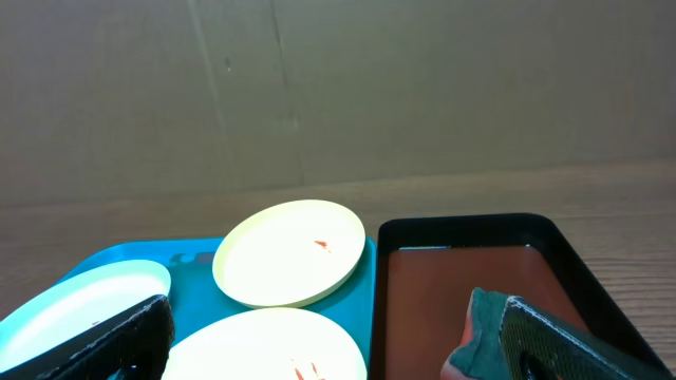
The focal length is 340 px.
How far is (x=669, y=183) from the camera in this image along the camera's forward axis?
0.481 m

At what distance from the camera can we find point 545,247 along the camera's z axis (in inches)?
14.71

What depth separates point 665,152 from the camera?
545 mm

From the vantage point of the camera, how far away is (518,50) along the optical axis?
0.518m

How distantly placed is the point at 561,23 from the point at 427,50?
0.631 feet

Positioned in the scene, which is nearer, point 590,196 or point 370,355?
point 370,355

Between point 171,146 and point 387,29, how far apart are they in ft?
1.499

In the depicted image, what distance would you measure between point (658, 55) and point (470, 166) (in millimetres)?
298

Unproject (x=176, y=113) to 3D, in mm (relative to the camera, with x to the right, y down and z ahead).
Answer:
(-297, -141, 642)

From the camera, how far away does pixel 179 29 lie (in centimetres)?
57.9

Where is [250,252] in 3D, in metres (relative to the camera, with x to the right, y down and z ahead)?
(-0.108, 0.083, 0.443)

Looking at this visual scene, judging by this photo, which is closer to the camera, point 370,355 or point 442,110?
point 370,355

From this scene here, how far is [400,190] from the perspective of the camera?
1.915 ft

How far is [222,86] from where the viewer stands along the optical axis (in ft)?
1.995

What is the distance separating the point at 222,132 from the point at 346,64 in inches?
10.39

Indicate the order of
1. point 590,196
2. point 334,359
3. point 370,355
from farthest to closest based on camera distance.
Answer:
point 590,196 → point 334,359 → point 370,355

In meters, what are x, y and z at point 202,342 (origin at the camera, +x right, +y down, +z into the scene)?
(-0.120, 0.140, 0.310)

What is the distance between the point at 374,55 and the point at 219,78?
274 mm

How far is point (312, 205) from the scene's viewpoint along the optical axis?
491 millimetres

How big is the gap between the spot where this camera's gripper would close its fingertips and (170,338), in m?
0.046

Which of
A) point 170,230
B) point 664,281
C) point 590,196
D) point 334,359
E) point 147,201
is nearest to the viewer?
point 334,359

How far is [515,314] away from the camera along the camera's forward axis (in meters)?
0.088

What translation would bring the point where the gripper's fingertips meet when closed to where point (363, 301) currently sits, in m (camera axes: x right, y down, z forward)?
(0.030, 0.082, 0.259)

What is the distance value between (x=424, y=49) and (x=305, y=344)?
0.458 metres

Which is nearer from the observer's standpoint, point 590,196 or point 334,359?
point 334,359

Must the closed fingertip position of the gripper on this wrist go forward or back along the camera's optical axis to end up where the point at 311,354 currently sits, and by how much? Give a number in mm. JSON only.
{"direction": "forward", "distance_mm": 201}

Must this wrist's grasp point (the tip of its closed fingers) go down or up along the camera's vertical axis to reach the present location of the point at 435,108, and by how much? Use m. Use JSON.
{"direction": "up", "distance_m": 0.169}
